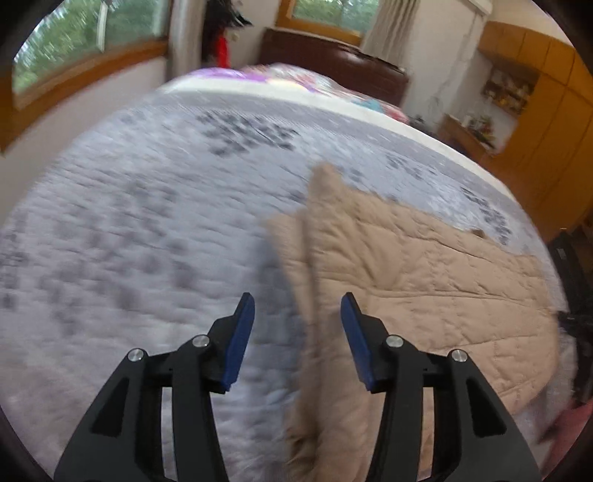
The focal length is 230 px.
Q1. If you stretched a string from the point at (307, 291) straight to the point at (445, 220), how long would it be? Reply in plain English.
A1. The estimated distance from the point at (445, 220) to the point at (307, 291) is 11.7 inches.

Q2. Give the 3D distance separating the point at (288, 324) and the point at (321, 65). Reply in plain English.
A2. The point at (288, 324) and the point at (321, 65) sit about 108.9 inches from each other.

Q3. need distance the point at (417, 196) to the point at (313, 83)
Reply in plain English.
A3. The real-world distance between the point at (417, 196) and the point at (313, 83) is approximately 80.5 inches.

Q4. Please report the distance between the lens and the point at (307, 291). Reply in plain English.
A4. The z-distance from the camera to the point at (307, 291) is 5.4 inches.

